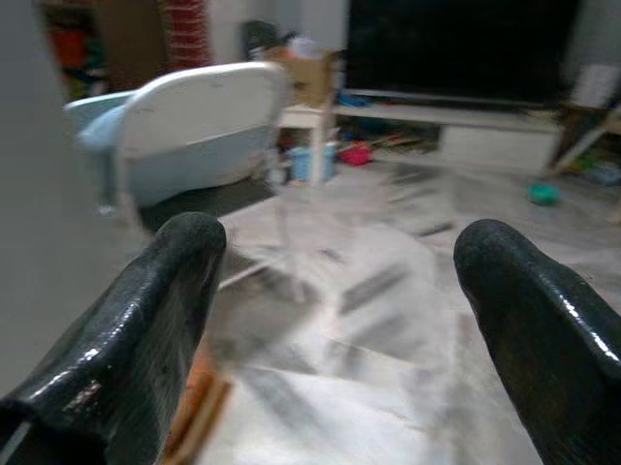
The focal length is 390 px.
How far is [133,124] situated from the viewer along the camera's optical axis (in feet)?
2.363

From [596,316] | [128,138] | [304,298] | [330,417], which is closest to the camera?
[596,316]

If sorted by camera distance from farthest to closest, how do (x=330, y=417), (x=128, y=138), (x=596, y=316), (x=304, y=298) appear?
(x=304, y=298), (x=330, y=417), (x=128, y=138), (x=596, y=316)

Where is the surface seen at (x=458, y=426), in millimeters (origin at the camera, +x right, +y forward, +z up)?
(345, 903, -464)

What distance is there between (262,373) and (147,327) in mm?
1018

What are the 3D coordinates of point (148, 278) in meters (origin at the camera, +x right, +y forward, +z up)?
(-0.028, 0.068, -0.009)

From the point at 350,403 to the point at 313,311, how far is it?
0.318m

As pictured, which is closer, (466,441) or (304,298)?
(466,441)

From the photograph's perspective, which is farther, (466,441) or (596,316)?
(466,441)

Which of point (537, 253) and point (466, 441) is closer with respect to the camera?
point (537, 253)

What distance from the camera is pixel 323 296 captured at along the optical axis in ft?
4.112

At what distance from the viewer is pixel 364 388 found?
0.978 meters

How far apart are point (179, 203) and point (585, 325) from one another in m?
0.973

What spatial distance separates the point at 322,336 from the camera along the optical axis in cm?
111.6

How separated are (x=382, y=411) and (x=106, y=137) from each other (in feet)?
2.786

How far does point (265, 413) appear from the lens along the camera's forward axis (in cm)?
92.0

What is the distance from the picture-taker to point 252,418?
2.979 feet

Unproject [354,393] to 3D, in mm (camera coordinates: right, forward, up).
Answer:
(110, 967, -413)

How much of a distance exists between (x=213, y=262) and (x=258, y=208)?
925mm

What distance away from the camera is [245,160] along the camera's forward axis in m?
1.022

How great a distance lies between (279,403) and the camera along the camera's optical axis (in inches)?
37.04

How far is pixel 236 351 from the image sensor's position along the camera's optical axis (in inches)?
42.00
